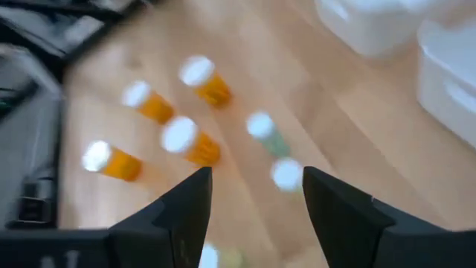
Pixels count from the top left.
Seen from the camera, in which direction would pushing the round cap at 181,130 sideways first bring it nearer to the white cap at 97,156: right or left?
left
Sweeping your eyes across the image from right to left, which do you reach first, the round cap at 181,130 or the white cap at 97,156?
the round cap
